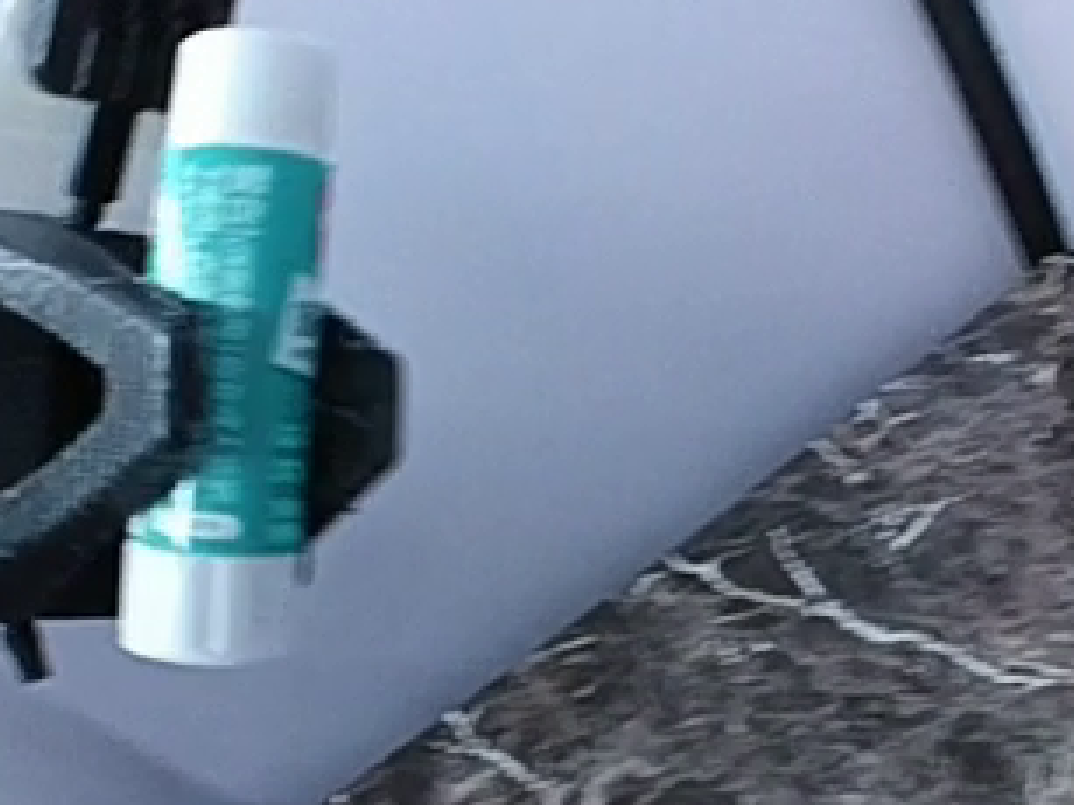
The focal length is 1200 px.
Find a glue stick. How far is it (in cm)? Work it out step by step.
Pixel: (211, 558)
Endpoints: (203, 663), (258, 31)
Apparent size = √((258 - 203)² + (663 - 31)²) = 634 px
True size ≈ 8.0 cm
Distance = focal length × true size / apparent size = 1200 × 8.0 / 634 = 15.1 cm
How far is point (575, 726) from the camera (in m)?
0.63
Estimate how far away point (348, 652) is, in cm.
71.9
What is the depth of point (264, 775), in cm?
72.4
